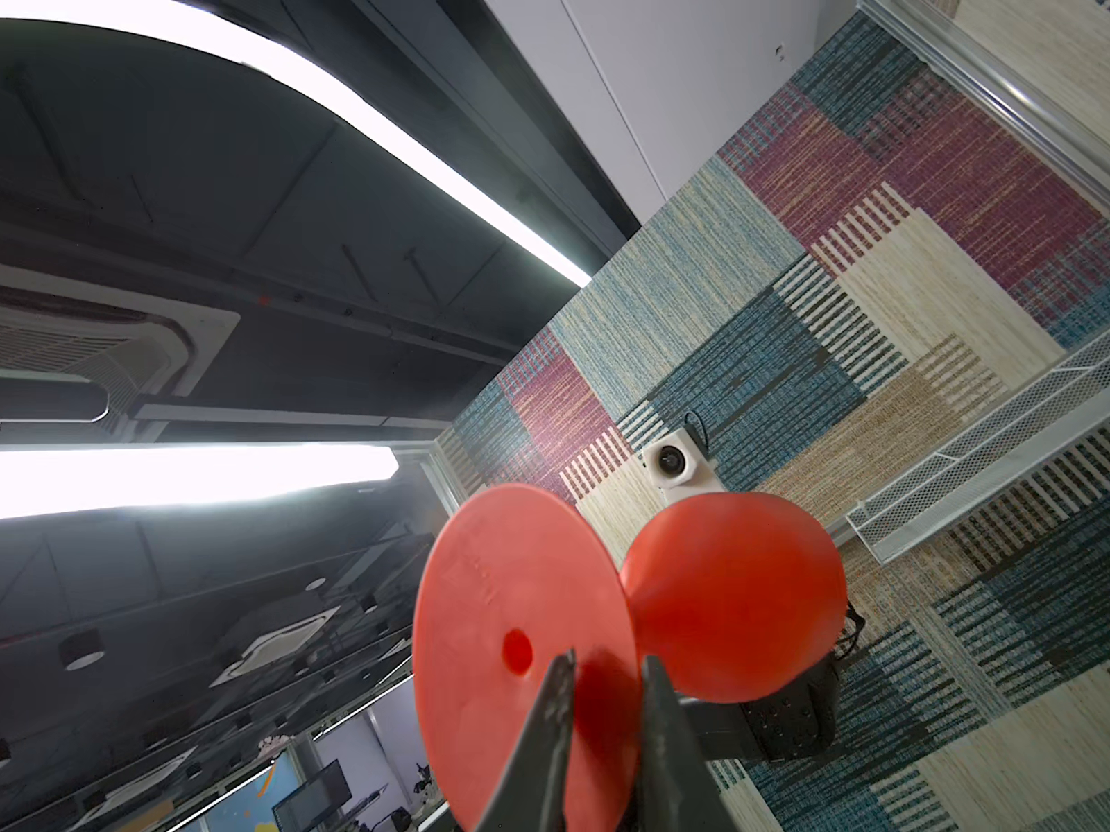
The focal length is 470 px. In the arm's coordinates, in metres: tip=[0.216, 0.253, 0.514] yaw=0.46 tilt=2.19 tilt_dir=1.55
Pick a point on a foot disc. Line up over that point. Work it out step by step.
Foot disc: at (510, 577)
Going straight down, the gripper lands at: (600, 678)
Gap right in the image ≈ -0.007 m
Gap up in the image ≈ 0.008 m
Image right, in the arm's axes = (cos(yaw), sin(yaw)) = (cos(0.46), sin(0.46)) = (0.896, 0.444)
Image up, in the arm's axes = (-sin(yaw), cos(yaw)) = (-0.444, 0.896)
Move = gap right * image right + gap up * image up = -0.007 * (0.896, 0.444) + 0.008 * (-0.444, 0.896) = (-0.010, 0.004) m
Target = tip + move = (0.216, 0.253) + (-0.010, 0.004) = (0.206, 0.257) m
Length of the move = sqrt((-0.010)^2 + 0.004^2) = 0.011 m
Lined up to begin with (within 0.02 m)? 0.011 < 0.02, so yes
